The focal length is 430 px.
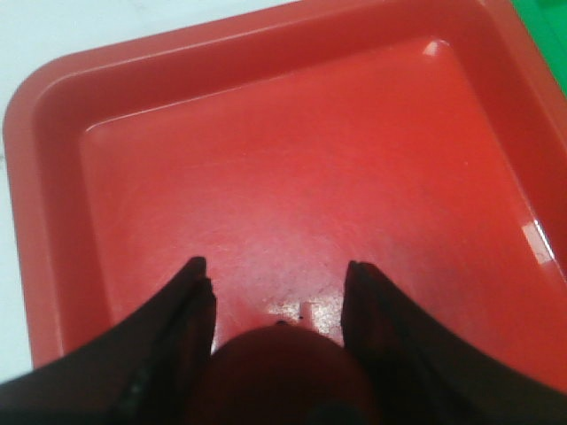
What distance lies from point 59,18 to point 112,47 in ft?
0.23

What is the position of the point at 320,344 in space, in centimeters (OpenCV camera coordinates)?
(0.8, 3.5, 10.0)

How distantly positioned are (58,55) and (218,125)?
3.98 inches

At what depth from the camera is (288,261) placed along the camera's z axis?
0.21 metres

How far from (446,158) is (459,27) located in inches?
2.97

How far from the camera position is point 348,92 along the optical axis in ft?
0.80

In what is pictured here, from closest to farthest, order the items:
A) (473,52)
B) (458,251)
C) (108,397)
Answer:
(108,397) < (458,251) < (473,52)

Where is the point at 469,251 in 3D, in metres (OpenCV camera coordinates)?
(0.093, 0.029, 0.218)

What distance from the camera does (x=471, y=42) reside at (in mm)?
241

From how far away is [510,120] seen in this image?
228mm

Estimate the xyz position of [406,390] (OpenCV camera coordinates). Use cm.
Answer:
(2.3, 3.7, 8.1)

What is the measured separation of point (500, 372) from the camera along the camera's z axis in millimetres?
70

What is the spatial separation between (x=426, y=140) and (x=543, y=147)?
55 mm

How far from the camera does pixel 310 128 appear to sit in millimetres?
237

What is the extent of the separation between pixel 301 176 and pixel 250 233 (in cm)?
4.0

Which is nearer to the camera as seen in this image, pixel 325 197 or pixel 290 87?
pixel 325 197

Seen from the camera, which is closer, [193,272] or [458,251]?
[193,272]

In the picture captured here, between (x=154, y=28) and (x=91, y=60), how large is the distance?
5.6 cm

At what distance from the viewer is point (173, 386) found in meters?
0.09

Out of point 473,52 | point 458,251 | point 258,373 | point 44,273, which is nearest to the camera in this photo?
point 258,373

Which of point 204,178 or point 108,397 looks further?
point 204,178

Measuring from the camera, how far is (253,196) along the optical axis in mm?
224

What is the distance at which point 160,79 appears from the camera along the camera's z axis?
226 mm
